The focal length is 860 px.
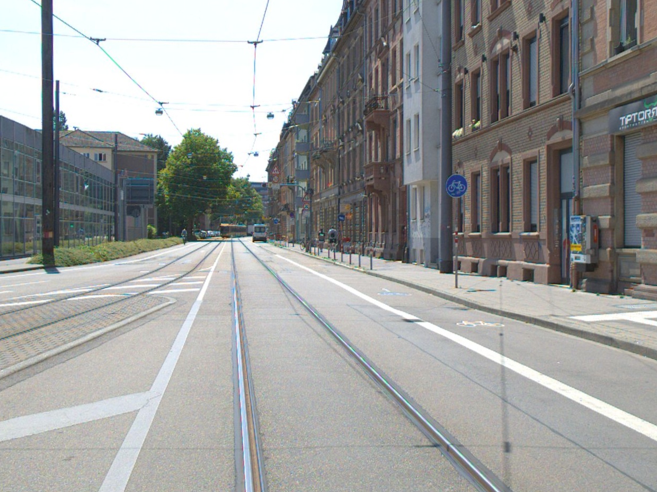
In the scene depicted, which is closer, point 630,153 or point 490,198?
point 630,153

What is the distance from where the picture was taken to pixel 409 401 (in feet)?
25.7

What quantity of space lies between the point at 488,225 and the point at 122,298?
43.0 feet

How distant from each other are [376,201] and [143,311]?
34225 millimetres

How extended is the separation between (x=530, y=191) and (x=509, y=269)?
2.44 m

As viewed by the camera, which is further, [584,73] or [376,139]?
[376,139]

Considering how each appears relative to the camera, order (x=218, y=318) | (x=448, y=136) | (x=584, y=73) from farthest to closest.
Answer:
(x=448, y=136)
(x=584, y=73)
(x=218, y=318)

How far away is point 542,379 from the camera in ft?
29.5

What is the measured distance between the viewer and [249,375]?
922cm

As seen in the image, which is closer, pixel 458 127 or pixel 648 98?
pixel 648 98

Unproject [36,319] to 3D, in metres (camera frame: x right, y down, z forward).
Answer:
(-5.01, 1.20, 14.62)

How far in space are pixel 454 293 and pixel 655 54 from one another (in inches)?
272

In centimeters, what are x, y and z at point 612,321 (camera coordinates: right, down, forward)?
(440, 112, 1340)

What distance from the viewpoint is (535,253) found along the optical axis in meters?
23.6

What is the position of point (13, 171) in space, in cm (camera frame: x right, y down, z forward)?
(-1708, -385, 4600)

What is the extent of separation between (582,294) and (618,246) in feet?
4.65

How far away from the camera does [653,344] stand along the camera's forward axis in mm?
11002

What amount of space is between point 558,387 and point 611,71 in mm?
12092

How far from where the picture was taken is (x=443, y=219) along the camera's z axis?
1180 inches

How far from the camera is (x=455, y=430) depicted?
21.8 ft

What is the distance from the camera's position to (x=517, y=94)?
81.7 ft

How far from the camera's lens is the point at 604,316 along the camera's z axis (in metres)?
14.1

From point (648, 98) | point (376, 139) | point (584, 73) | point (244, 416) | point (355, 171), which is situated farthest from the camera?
point (355, 171)
